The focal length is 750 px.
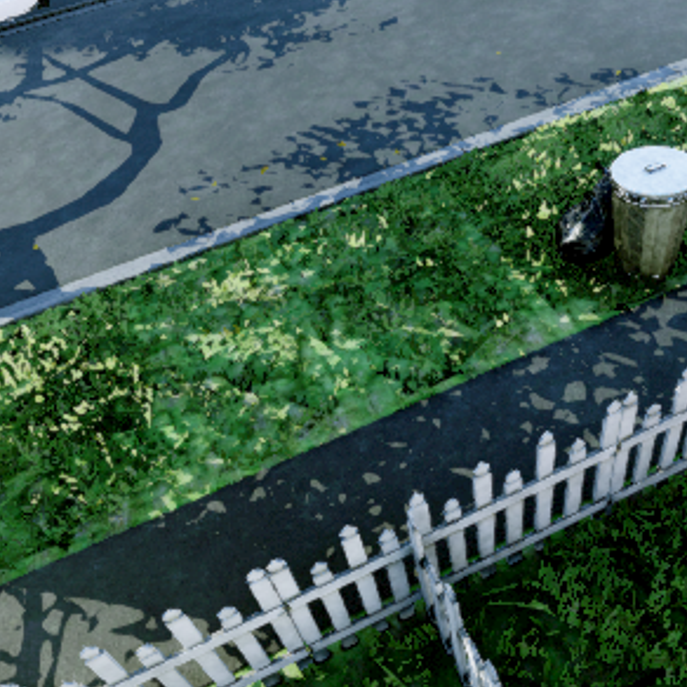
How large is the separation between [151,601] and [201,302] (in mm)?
2829

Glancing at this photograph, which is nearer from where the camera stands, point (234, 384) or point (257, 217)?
point (234, 384)

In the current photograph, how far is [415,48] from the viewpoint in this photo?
31.3ft

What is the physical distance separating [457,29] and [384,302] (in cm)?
516

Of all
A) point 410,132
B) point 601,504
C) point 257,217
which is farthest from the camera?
point 410,132

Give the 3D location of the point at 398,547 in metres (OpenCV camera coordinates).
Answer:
(0.30, 1.06, 3.96)

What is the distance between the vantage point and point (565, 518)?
178 inches

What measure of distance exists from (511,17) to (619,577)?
7790 mm

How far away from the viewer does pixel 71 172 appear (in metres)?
8.82

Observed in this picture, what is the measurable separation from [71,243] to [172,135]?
6.50ft

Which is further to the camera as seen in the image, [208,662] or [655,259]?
[655,259]

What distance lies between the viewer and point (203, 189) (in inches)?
322

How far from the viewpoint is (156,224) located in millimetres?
7900

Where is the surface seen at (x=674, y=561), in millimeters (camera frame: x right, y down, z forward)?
(2007, 1309, 4460)

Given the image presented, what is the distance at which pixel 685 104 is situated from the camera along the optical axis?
25.2 ft

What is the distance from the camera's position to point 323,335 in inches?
246

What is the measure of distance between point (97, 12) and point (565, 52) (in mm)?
7396

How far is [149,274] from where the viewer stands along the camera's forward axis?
286 inches

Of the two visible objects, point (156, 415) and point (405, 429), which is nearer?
point (405, 429)

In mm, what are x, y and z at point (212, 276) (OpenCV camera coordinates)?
(-1207, -645, 7178)

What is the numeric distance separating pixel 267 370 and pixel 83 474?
5.10 ft

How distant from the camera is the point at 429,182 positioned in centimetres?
752

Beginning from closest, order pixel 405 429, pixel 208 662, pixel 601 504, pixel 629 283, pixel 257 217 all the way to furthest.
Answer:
pixel 208 662 → pixel 601 504 → pixel 405 429 → pixel 629 283 → pixel 257 217
